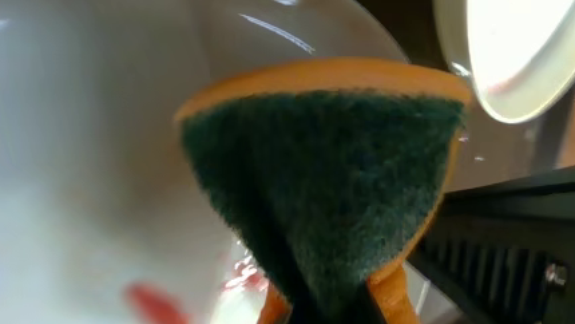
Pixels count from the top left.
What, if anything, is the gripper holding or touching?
The gripper is holding a dark green and orange sponge.

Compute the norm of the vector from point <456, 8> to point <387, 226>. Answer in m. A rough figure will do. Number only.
0.10

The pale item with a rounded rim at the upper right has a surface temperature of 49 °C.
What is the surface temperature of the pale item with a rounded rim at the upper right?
Its surface temperature is 49 °C.

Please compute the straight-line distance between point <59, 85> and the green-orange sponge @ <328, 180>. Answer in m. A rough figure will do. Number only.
0.06

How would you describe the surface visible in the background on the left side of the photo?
It is a pale, glossy surface with a blurred red mark near the bottom.

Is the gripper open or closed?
Closed on an object

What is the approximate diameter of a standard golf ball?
About 43 millimetres

